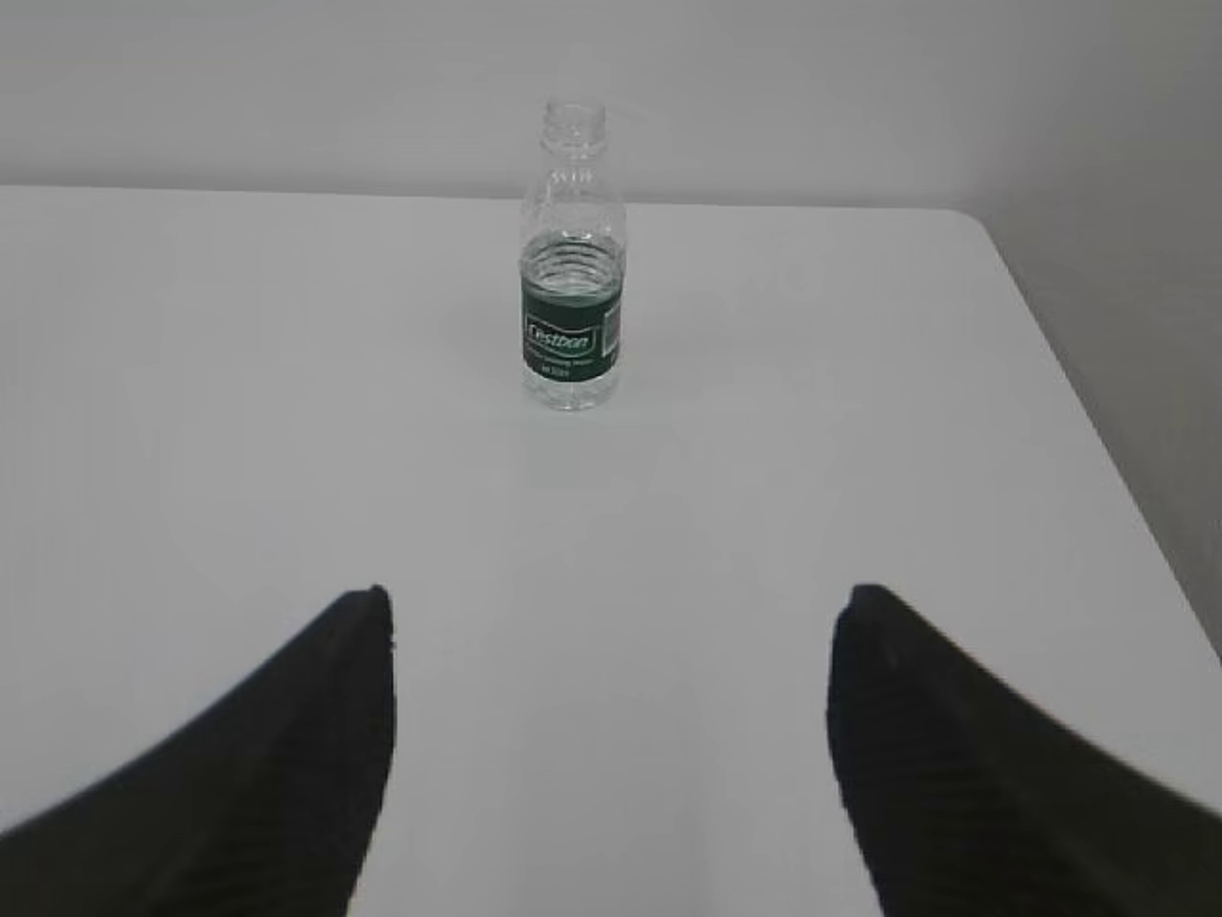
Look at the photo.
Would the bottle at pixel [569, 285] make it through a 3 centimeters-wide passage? no
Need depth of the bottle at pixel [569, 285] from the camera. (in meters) 0.500 meters
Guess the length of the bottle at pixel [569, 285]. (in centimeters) 17.4 centimeters
